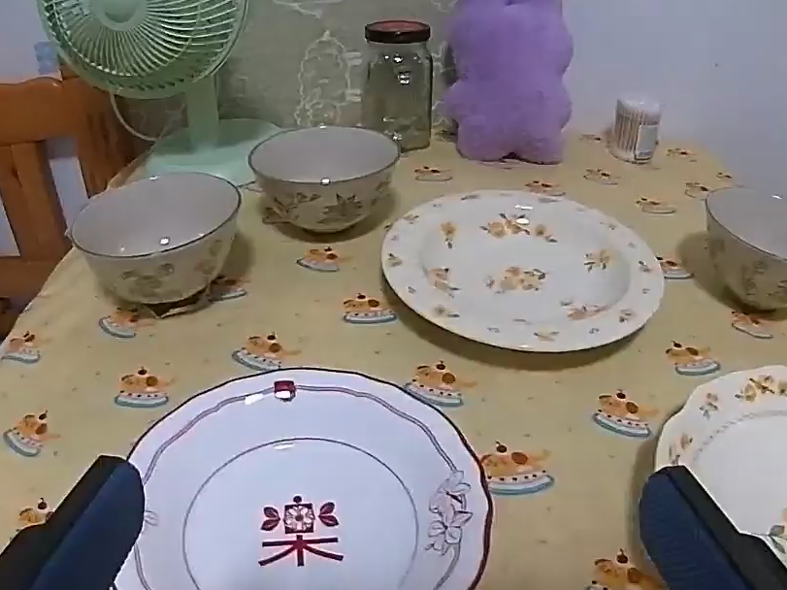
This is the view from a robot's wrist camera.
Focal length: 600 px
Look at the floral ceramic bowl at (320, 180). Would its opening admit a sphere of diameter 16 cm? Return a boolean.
False
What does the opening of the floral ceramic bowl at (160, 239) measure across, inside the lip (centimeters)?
12
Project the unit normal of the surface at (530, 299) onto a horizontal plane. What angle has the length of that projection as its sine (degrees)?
3
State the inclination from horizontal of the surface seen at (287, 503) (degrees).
2
